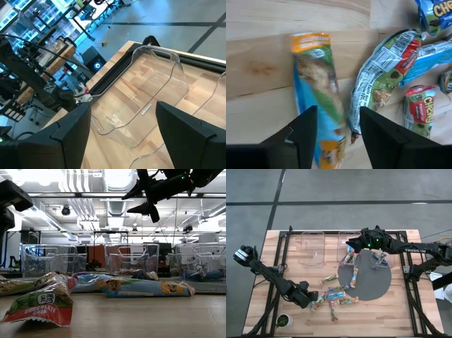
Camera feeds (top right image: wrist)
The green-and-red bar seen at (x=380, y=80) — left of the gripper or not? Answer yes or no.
No.
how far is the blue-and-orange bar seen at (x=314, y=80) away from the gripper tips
29mm in a straight line.
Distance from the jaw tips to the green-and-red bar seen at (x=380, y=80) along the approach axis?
Estimated 42mm.
